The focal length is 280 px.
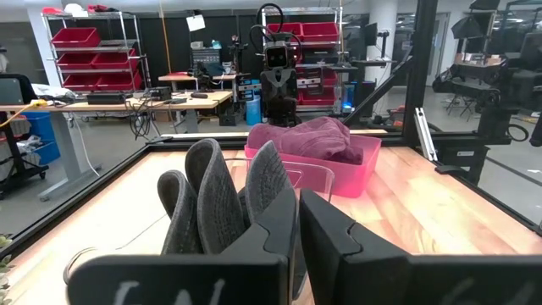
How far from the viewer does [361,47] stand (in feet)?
13.615

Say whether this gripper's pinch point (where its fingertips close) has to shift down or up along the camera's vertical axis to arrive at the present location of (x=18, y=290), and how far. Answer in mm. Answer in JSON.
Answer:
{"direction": "down", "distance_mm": 140}

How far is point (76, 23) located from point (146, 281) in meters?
6.128

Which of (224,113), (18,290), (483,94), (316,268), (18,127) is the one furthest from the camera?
(18,127)

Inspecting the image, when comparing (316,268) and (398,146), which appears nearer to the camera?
(316,268)

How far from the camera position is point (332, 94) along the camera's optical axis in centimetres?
468.4

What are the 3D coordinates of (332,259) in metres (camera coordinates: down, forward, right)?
(0.025, 0.065, 0.014)

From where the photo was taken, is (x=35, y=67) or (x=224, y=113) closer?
(x=224, y=113)

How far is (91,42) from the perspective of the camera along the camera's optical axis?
4.626 m

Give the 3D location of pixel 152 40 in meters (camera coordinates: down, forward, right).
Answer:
(-2.040, 4.841, -2.156)

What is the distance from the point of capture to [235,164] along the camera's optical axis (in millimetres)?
675

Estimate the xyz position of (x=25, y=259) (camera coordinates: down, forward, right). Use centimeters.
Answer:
(14.2, 36.9, -33.6)

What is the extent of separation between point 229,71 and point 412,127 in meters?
4.422

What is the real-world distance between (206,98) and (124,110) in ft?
1.989

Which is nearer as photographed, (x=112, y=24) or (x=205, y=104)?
(x=205, y=104)

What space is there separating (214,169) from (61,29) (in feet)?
19.748

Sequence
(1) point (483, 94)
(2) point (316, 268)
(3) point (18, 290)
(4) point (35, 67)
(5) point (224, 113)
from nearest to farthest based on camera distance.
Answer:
(2) point (316, 268) → (3) point (18, 290) → (1) point (483, 94) → (5) point (224, 113) → (4) point (35, 67)

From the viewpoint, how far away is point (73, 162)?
8.758 feet

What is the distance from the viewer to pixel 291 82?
0.570 metres

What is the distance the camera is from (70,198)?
0.499 meters

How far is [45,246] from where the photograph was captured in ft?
1.290

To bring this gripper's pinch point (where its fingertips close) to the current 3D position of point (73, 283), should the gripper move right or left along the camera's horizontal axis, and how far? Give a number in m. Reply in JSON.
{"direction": "left", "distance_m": 0.036}

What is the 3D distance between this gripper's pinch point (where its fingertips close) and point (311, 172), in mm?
409

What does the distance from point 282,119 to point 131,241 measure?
18.78 inches

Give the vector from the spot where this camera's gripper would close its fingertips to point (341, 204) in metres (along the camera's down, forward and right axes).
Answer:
(0.069, 0.374, 0.111)

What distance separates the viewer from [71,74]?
15.698 feet

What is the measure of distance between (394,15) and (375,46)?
58.7 centimetres
